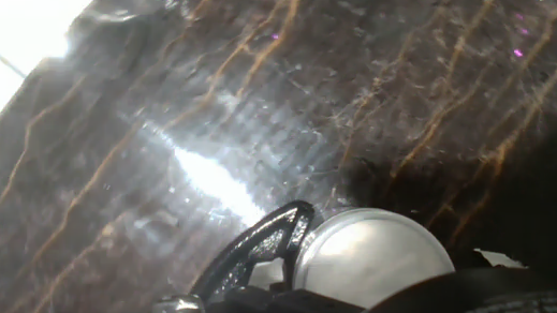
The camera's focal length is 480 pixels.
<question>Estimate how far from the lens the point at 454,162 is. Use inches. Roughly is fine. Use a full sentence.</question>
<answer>The point at 454,162 lies at roughly 11 in from the camera.</answer>
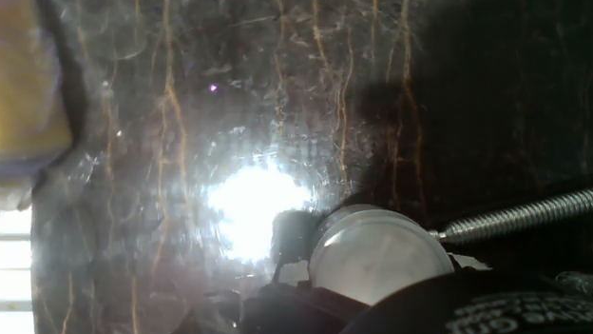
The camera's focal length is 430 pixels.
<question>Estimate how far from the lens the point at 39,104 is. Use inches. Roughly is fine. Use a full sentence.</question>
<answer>The point at 39,104 lies at roughly 9 in from the camera.</answer>
